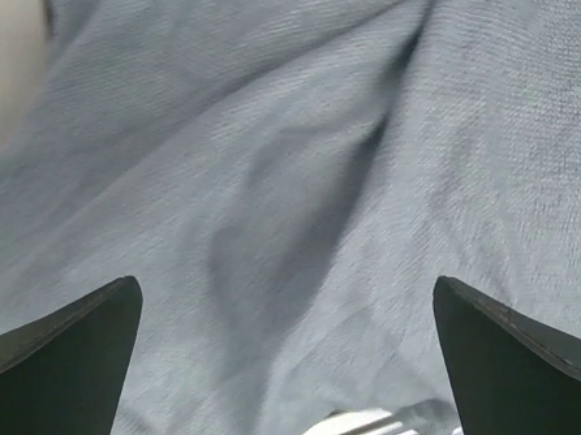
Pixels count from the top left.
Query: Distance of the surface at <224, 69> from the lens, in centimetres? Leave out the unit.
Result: 23.7
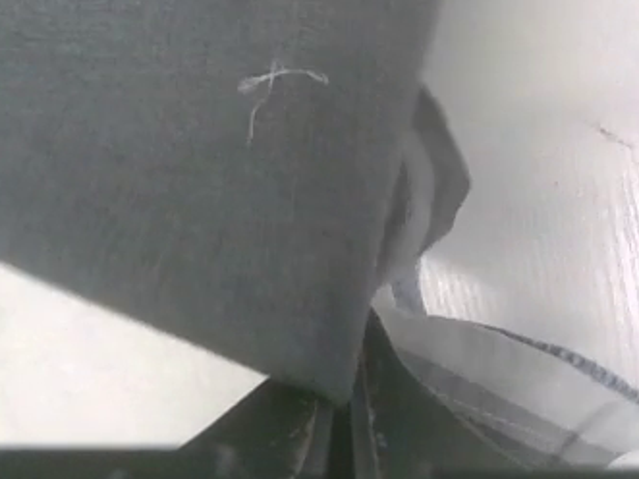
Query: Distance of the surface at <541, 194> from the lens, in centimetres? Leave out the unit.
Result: 26.4
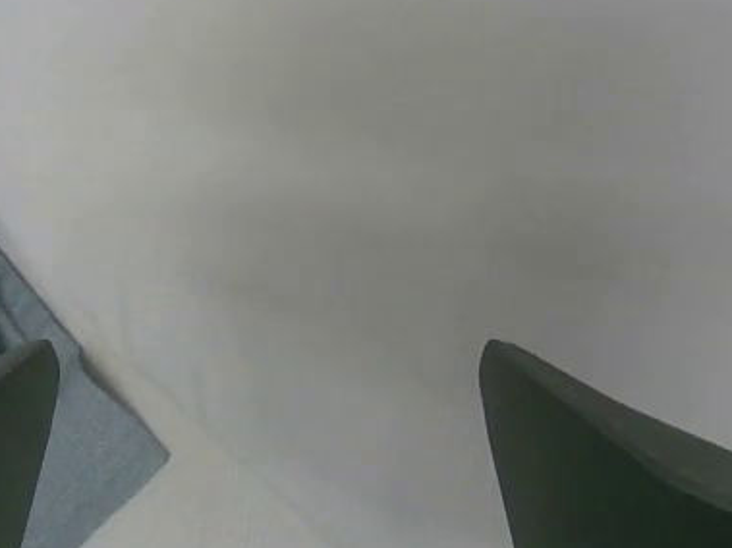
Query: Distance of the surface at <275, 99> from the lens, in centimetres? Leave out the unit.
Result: 40.8
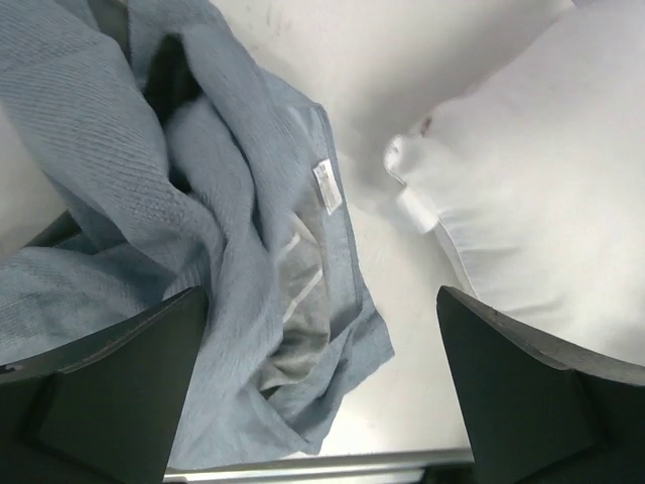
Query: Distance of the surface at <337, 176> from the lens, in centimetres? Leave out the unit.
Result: 40.7
